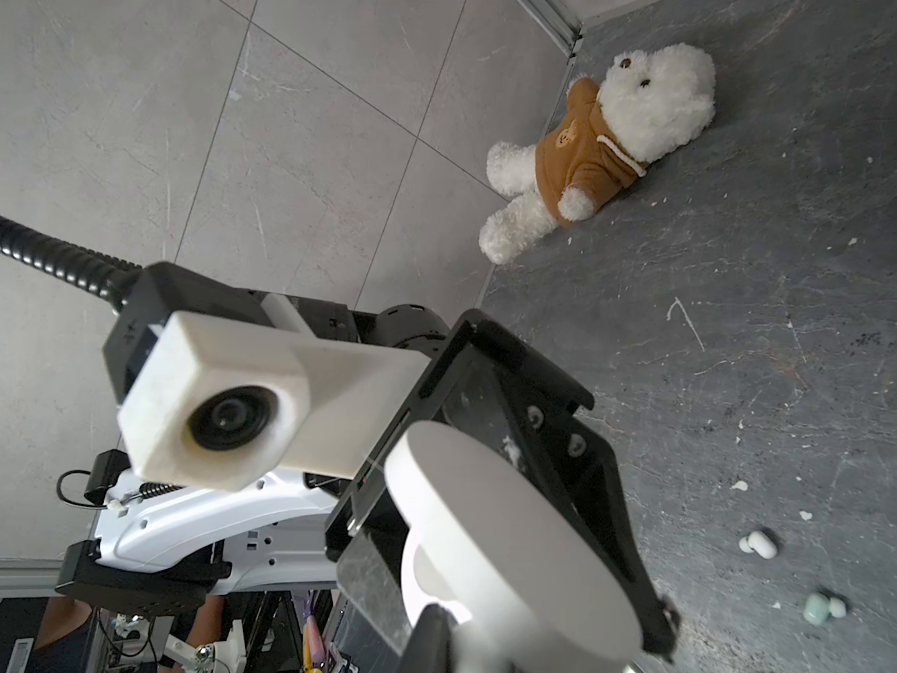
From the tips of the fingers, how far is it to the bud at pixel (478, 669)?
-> 0.7 inches
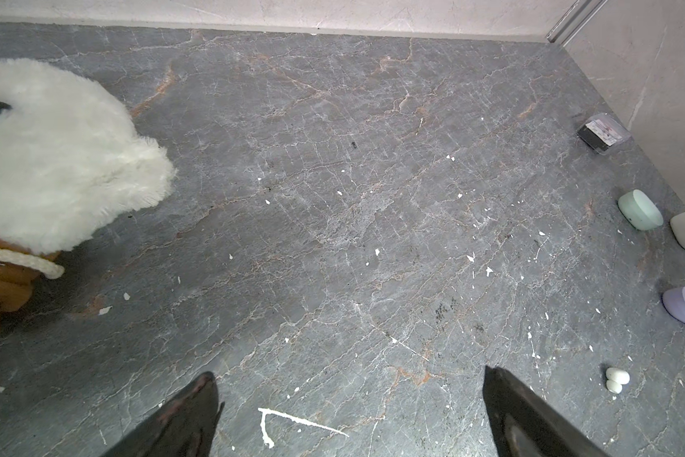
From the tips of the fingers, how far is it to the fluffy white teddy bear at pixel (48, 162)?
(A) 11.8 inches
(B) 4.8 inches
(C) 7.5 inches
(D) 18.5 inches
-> C
